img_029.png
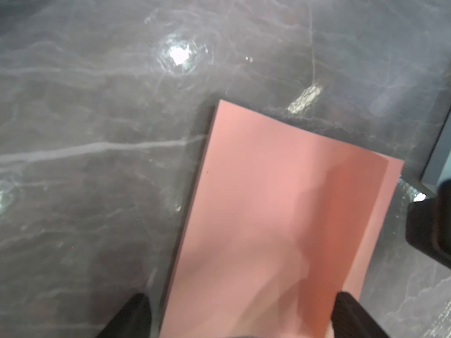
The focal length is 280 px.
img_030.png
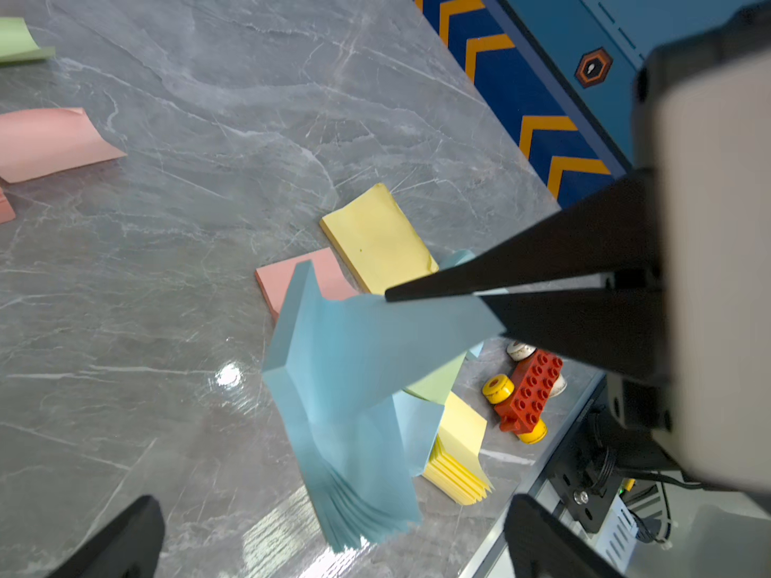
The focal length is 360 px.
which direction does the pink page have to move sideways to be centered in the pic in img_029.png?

left

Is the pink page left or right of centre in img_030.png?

left

